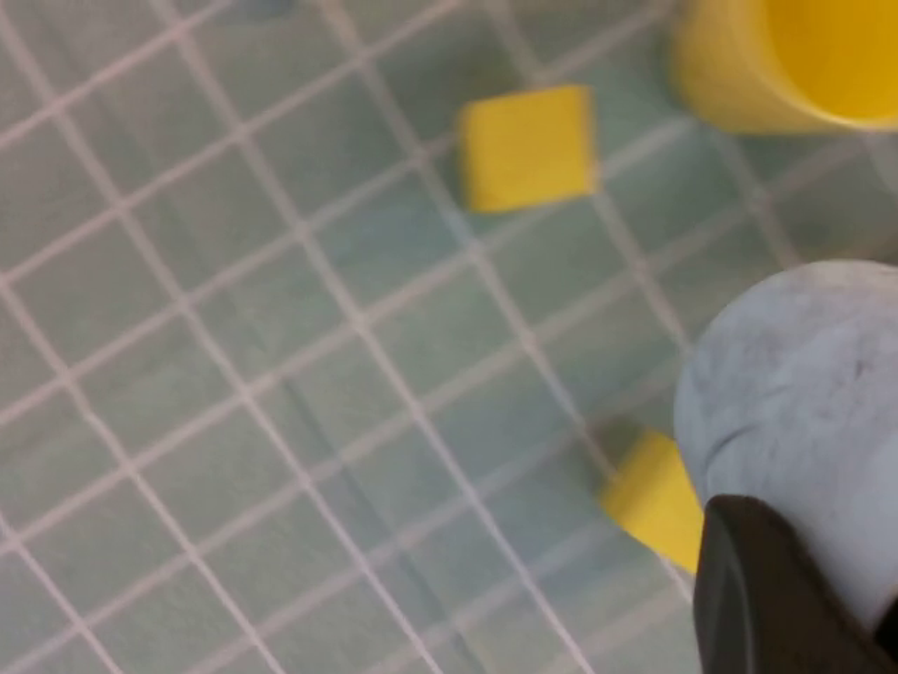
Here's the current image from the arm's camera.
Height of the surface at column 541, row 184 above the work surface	1.5 in.
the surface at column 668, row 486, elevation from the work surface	1.4 in.
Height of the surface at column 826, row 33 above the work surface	0.8 in.
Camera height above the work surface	12.3 in.
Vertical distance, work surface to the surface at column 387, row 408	0.0 in.
